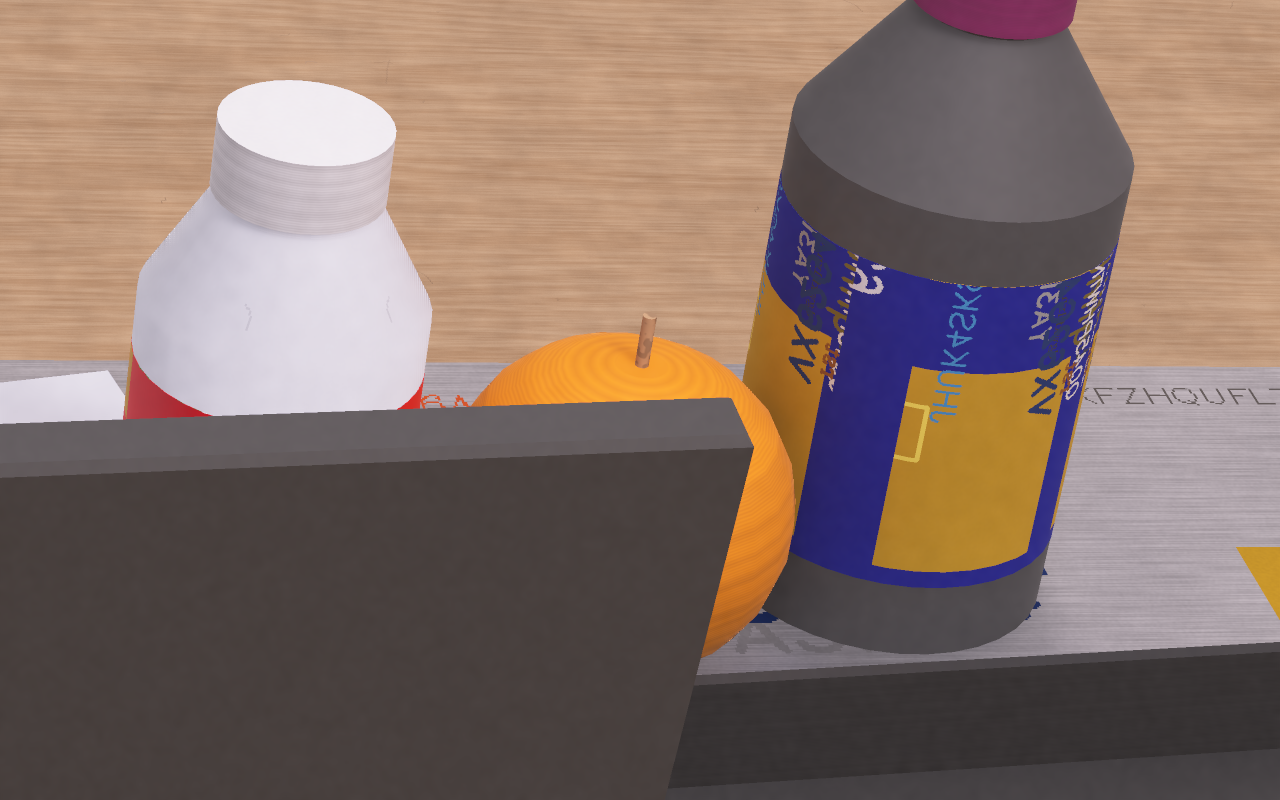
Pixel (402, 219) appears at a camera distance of 2.90 m.
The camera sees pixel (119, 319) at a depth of 2.74 m.
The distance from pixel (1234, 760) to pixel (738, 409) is 0.11 m.
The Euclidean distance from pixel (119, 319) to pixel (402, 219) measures 0.23 m.
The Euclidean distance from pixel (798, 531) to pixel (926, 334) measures 0.05 m.
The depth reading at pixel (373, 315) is 0.77 m.
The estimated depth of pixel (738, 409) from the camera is 0.82 m.
